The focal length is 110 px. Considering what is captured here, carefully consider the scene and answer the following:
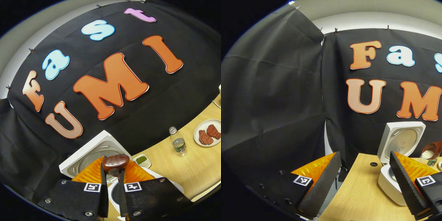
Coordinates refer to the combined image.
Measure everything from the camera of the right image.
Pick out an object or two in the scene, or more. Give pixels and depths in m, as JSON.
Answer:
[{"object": "white rice cooker", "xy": [388, 185], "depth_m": 0.279}, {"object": "wooden spoon", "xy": [437, 146], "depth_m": 0.188}]

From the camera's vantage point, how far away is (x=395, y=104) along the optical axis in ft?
2.162

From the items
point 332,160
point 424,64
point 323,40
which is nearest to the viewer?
point 332,160

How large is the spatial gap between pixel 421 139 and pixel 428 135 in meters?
0.070

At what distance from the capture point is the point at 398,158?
100mm

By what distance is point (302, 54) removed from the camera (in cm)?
68.7

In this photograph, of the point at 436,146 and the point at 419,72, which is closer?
the point at 436,146

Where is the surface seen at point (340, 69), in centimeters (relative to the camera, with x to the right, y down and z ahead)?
(5.7, -42.2, 89.0)

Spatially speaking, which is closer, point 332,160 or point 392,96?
point 332,160

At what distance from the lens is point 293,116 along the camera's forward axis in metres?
0.657

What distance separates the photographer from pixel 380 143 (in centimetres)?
37.9

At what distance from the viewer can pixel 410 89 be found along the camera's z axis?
58.0cm

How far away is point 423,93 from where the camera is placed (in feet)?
1.746

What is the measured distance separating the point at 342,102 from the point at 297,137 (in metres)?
0.519

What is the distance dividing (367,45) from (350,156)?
1.255m

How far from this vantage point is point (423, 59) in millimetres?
483

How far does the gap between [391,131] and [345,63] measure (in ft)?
2.527

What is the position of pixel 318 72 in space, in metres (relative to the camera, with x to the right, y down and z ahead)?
(-0.144, -0.394, 0.913)
